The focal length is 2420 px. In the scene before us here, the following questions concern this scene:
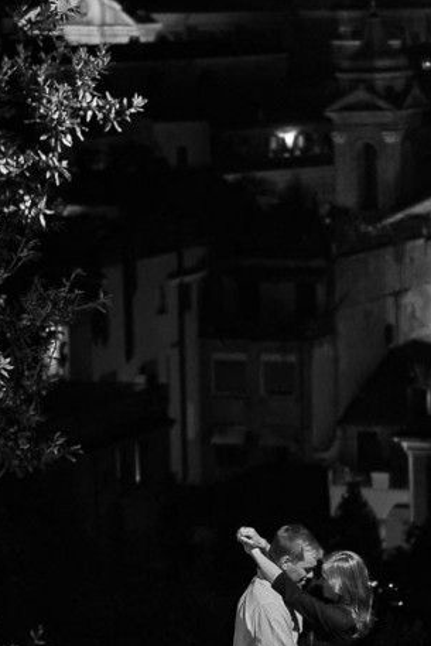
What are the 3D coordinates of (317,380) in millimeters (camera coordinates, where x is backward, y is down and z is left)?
(-73484, 1760, -3091)

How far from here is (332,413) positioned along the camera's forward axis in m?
74.9

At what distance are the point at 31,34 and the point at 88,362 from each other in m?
48.1

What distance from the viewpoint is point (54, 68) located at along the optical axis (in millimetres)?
12702

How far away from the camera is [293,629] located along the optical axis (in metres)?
9.45

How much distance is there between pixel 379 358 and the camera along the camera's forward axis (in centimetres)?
7780

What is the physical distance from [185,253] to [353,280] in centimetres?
978

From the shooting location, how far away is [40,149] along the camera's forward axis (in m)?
12.6

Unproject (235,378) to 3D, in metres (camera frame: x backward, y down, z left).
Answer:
(-73.00, 1.66, -0.60)

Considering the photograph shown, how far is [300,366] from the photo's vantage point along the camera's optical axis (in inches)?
2882

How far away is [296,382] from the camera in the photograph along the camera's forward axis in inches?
2896

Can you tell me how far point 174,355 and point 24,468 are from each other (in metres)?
57.4

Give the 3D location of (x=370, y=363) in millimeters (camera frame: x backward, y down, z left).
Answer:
(-77308, 1310, -4971)

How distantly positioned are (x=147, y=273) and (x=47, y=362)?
54.1 metres

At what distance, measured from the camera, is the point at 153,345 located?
224 feet

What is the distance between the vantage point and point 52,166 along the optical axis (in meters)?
12.6
